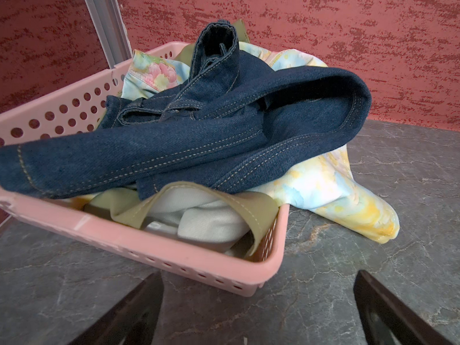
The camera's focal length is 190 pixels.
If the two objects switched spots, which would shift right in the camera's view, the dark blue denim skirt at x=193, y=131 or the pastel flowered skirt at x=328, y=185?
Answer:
the dark blue denim skirt
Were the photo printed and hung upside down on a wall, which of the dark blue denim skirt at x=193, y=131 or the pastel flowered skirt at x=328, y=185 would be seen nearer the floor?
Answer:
the dark blue denim skirt
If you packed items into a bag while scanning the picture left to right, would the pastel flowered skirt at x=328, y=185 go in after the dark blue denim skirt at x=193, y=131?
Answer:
yes
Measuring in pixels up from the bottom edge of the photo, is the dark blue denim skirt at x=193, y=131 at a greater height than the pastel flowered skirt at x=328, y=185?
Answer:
yes
